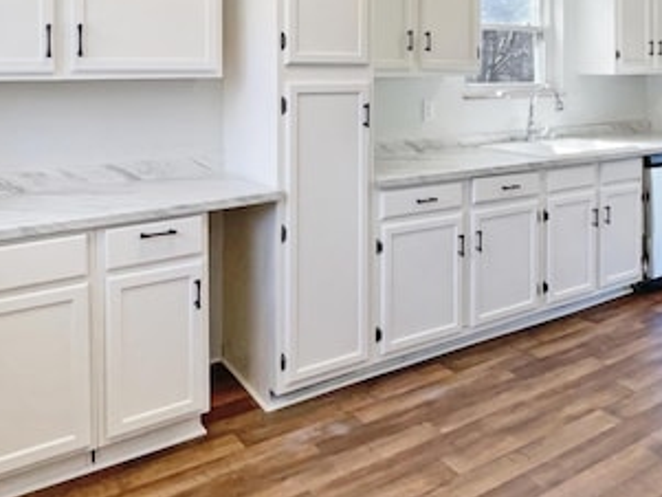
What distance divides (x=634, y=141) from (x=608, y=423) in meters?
2.64

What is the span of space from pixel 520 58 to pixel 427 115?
104 centimetres

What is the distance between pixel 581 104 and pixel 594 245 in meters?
1.40

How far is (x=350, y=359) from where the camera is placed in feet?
11.1

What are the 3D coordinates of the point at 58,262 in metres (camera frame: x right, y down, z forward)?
(-0.89, 0.05, 2.56)

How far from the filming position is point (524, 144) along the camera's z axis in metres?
4.82

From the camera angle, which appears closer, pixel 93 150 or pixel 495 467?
pixel 495 467

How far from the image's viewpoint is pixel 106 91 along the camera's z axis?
3.34 metres

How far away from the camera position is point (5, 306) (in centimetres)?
247

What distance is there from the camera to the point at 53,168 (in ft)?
10.6

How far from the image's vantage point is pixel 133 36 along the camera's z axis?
3.01 metres

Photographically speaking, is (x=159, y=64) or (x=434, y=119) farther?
(x=434, y=119)

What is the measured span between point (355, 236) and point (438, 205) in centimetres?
52

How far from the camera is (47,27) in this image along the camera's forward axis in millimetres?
2830

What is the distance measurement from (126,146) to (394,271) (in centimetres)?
132

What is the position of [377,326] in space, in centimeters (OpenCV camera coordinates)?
(22, 36, 346)

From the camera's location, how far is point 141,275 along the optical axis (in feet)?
9.02

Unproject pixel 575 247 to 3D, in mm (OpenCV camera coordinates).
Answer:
(1414, -6, 4262)

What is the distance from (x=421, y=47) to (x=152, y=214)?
175 centimetres

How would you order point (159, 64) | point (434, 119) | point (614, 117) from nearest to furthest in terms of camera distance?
point (159, 64)
point (434, 119)
point (614, 117)

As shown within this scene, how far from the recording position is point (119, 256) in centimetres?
268

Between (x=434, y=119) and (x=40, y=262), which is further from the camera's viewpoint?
(x=434, y=119)

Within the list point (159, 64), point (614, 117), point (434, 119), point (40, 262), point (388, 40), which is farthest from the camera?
point (614, 117)
